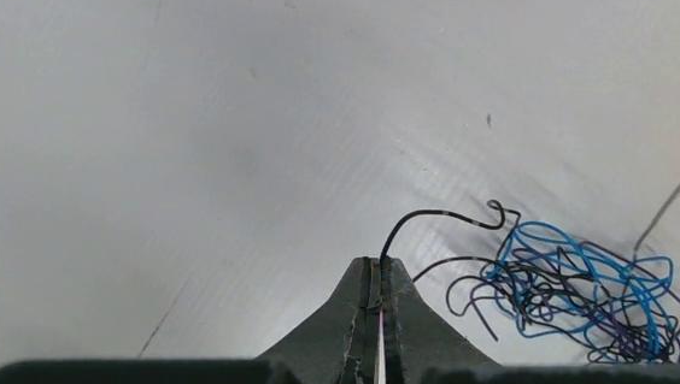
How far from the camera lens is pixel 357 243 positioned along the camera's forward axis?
291 millimetres

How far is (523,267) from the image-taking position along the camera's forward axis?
289 mm

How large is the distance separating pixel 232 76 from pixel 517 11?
156mm

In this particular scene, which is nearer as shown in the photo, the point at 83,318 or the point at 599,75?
the point at 599,75

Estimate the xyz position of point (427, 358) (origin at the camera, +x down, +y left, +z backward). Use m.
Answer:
(0.025, -0.013, -0.078)

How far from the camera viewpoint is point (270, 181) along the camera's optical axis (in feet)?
0.947

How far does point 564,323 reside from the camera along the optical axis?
0.959 ft

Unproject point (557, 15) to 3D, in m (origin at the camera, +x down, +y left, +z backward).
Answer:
(-0.096, -0.118, -0.275)

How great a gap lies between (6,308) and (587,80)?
0.344 metres

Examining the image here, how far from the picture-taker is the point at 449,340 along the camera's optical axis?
85 mm

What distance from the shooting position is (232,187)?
28.9 cm

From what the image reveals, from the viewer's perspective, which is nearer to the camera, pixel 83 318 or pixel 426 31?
pixel 426 31

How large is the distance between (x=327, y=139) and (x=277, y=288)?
87mm

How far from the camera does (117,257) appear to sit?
0.296m

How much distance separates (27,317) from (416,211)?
0.223 m

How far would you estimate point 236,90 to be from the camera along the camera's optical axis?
0.284m

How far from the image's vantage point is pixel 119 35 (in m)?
0.283

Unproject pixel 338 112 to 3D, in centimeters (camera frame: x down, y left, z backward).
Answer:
(-4.2, 0.0, -28.4)

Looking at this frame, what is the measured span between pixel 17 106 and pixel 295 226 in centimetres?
15.7

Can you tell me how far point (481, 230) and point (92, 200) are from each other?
0.697 feet
